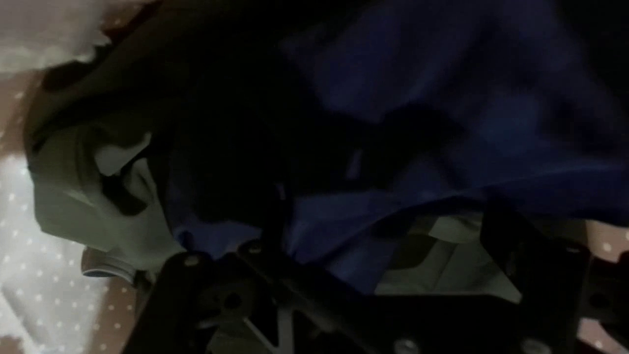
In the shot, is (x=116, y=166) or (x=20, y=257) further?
(x=20, y=257)

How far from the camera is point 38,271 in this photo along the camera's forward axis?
0.807 ft

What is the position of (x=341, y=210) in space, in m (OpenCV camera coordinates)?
(0.009, 0.012, 0.135)

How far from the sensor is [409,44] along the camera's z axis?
0.130 m

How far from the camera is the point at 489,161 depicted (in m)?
0.127

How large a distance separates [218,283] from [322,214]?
4.5 centimetres

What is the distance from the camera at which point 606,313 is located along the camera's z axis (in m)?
0.114

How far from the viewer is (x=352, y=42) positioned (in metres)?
0.133

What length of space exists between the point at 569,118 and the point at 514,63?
0.026 meters

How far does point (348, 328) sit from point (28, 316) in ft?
0.842

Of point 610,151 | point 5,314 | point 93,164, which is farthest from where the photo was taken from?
point 5,314

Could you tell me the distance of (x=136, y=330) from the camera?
8.2 centimetres

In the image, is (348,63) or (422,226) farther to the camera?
(422,226)

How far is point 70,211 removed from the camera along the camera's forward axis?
224mm

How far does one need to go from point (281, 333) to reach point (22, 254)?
23.1 centimetres

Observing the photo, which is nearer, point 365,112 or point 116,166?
point 365,112

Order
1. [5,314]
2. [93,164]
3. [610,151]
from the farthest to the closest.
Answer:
[5,314], [93,164], [610,151]

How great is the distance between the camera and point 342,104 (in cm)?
14.0

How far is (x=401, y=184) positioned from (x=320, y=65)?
55mm

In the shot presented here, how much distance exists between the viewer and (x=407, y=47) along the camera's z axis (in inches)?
5.15

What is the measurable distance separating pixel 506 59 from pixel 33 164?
235 millimetres

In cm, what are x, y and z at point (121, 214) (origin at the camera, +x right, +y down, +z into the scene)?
(-10.7, 2.0, 19.8)

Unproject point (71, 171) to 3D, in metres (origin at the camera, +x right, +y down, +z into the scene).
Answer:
(-0.127, -0.003, 0.186)
